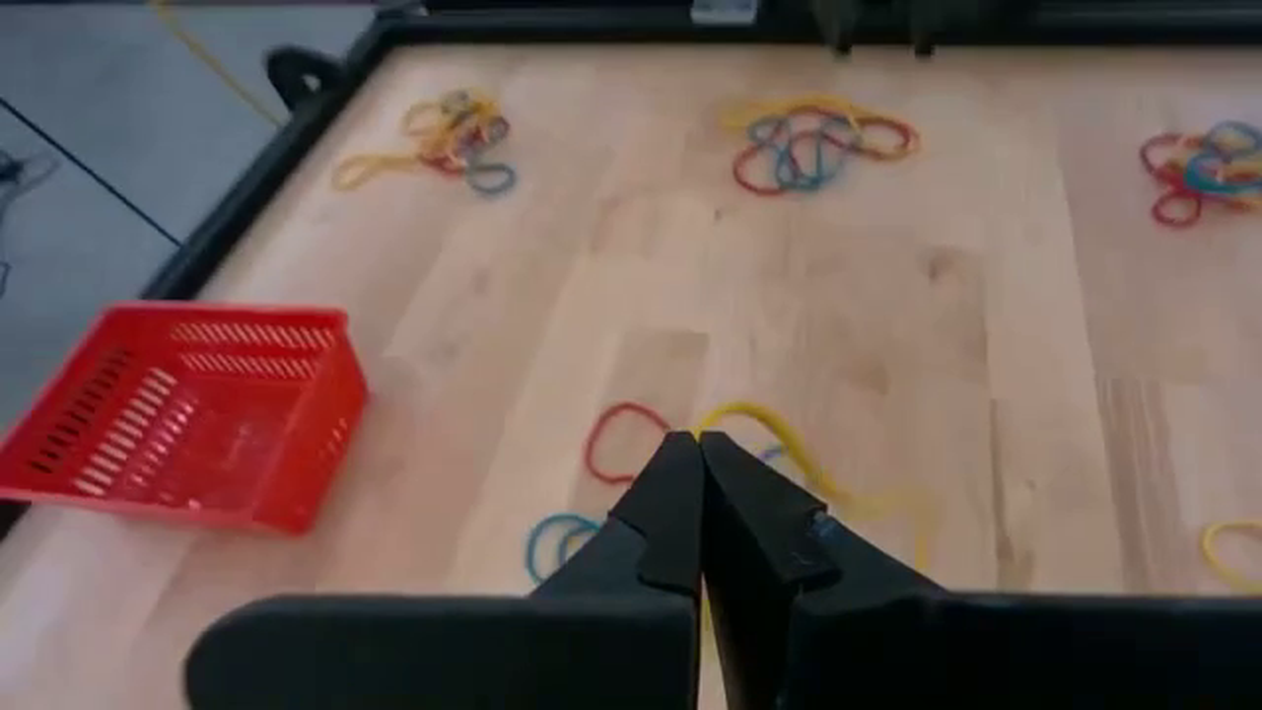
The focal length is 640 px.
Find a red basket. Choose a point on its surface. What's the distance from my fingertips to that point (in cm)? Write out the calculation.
Where the fingertips would meet: at (695, 473), depth ≈ 11.0 cm
Red basket: at (190, 423), depth ≈ 36.3 cm
Ahead = object depth - fingertip depth = 36.3 - 11.0 = 25.3 cm
Right of the fingertips ≈ -26.6 cm
Down from the fingertips ≈ 1.6 cm
Total distance = √(ahead² + right² + down²) = √(25.3² + (-26.6)² + 1.6²) = 36.7 cm
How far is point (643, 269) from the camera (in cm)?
38.5
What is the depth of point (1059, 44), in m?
0.45
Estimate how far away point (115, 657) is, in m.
0.29
